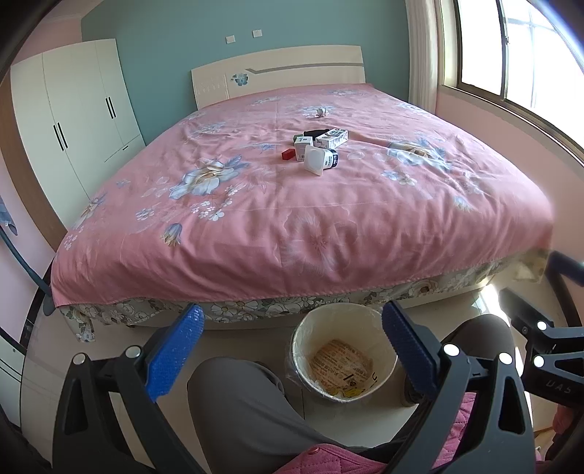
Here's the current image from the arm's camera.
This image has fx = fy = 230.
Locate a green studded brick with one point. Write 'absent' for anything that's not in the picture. absent
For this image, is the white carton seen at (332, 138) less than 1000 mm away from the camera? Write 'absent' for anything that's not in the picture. Yes.
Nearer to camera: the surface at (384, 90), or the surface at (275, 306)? The surface at (275, 306).
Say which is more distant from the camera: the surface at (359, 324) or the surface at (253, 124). The surface at (253, 124).
